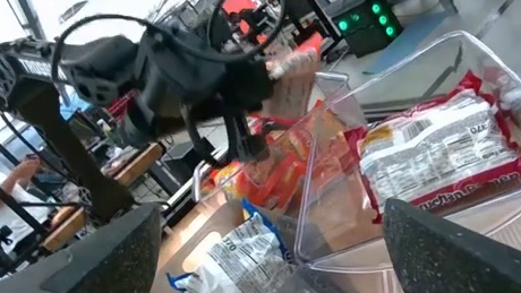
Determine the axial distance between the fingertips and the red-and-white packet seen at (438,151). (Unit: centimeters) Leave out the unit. 18.8
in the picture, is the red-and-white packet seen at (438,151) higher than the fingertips yes
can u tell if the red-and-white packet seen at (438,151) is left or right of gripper right
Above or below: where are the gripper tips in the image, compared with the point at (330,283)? above
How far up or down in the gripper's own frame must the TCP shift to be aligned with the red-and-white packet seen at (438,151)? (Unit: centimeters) down: 4.7
